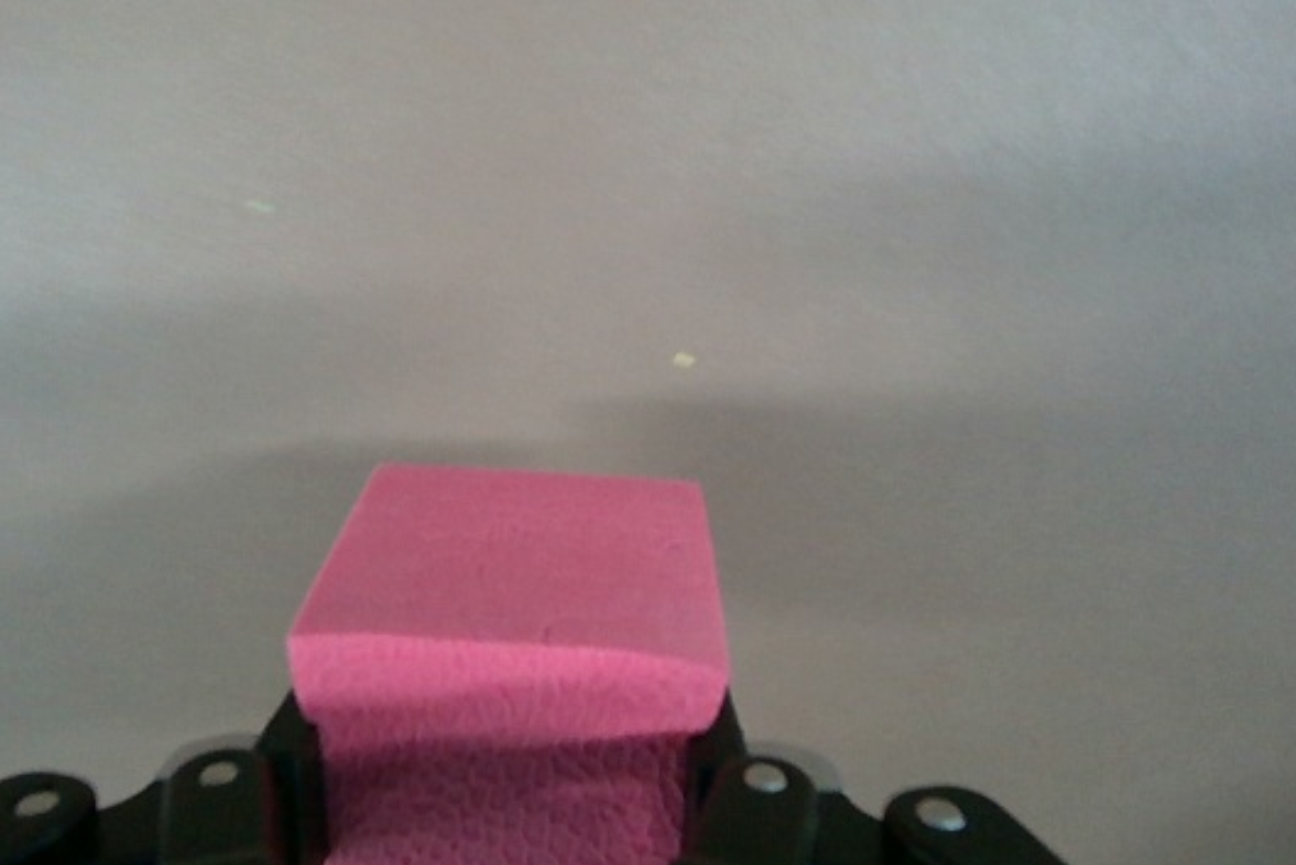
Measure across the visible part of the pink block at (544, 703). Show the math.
True size: about 5.9 cm
Opposite edges: (300, 703), (719, 703)
Size in pixels = 719 - 300 = 419 px
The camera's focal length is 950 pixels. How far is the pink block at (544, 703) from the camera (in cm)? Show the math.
Depth = focal length * true size / size in pixels = 950 * 5.9 / 419 = 13.4 cm
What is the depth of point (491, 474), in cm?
18.0
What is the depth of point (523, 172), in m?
0.253
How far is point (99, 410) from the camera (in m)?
0.261
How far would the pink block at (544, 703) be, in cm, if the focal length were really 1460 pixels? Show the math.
Depth = focal length * true size / size in pixels = 1460 * 5.9 / 419 = 20.6 cm
